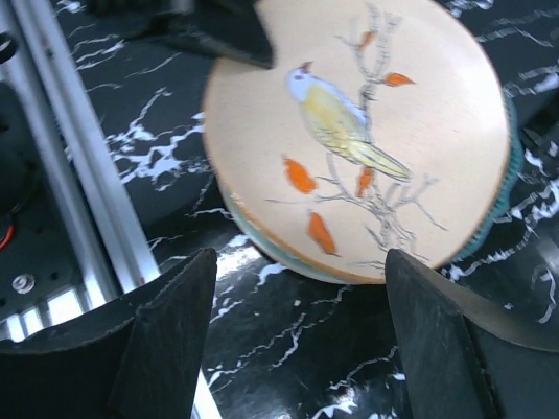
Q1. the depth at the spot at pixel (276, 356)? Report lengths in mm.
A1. 290 millimeters

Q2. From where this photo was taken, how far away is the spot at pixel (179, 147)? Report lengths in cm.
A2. 34.6 centimeters

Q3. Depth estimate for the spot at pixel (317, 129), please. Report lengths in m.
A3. 0.263 meters

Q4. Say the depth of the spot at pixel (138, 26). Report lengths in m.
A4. 0.189 meters

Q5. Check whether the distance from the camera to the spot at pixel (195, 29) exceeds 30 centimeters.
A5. Nope

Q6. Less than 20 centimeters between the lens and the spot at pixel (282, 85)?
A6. Nope

